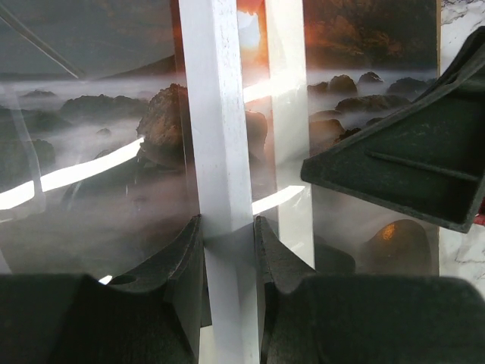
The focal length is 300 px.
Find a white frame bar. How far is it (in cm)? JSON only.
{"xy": [209, 20], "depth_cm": 12.2}
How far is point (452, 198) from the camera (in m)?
0.139
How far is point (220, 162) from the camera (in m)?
0.130
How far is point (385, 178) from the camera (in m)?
0.149
